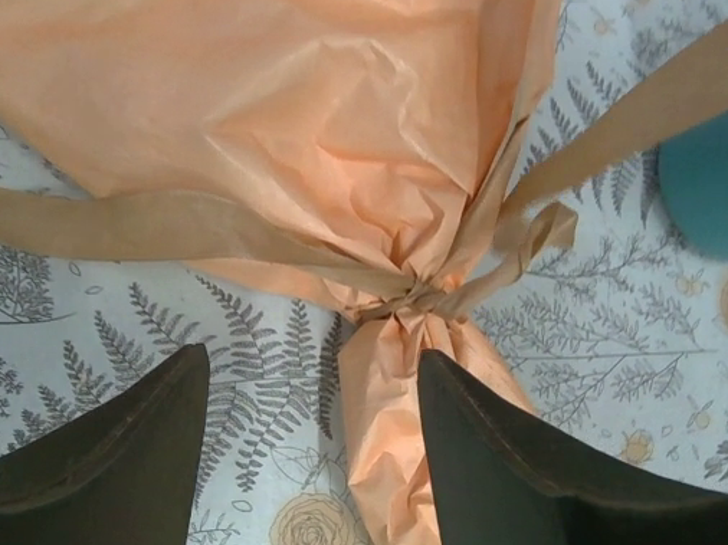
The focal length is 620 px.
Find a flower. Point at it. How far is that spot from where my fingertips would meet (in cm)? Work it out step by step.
Where the fingertips would meet: at (316, 362), depth ≈ 14.9 cm
Flower: at (315, 522), depth ≈ 28.1 cm
Ahead = object depth - fingertip depth = 28.1 - 14.9 = 13.2 cm
Right of the fingertips ≈ -0.2 cm
Down from the fingertips ≈ 9.0 cm
Total distance = √(ahead² + right² + down²) = √(13.2² + (-0.2)² + 9.0²) = 16.0 cm
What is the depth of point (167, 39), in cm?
24.0
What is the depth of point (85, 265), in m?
0.271
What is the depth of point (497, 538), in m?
0.085
